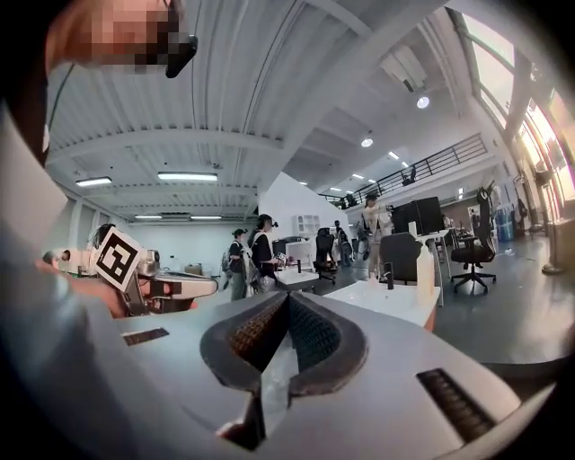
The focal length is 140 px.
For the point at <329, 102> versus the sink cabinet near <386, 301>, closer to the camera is the sink cabinet near <386, 301>.
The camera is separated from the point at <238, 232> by 3.03 meters.
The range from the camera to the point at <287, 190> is 4.58 meters.
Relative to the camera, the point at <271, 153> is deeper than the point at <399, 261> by 1.45 meters.
